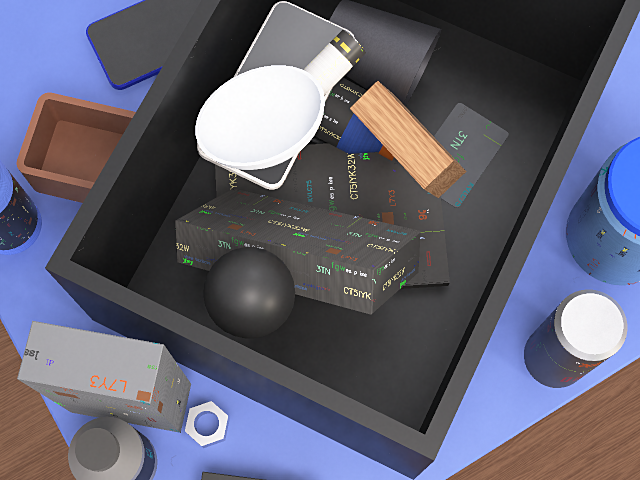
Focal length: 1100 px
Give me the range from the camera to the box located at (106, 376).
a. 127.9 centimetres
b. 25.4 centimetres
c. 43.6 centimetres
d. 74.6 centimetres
d

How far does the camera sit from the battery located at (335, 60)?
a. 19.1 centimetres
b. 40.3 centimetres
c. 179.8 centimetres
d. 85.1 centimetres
d

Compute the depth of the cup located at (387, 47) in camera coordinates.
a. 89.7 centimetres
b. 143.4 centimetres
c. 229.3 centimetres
a

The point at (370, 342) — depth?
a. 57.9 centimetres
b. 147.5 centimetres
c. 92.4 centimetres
c

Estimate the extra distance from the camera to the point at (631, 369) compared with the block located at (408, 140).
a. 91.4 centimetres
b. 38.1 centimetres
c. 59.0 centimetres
a

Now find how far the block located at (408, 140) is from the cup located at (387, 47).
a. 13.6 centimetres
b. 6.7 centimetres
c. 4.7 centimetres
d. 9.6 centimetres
d

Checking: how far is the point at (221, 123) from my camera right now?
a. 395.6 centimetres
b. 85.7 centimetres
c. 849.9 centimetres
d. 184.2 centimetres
b

